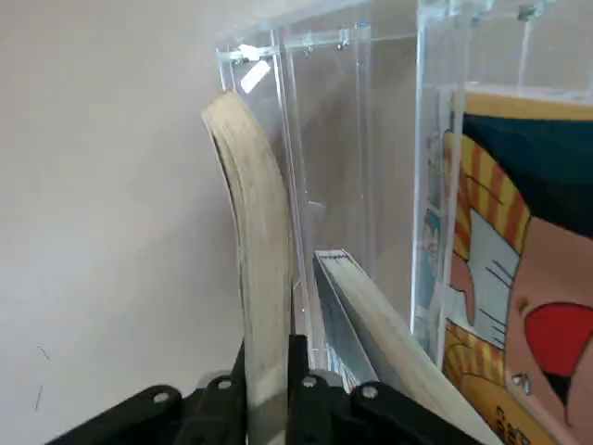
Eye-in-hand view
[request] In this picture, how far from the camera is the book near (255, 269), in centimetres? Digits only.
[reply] 12.2
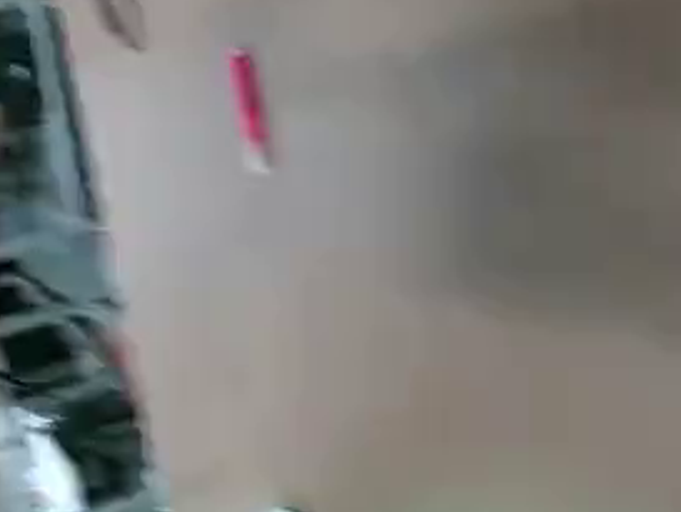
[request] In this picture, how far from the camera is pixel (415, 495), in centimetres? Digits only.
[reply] 89.4
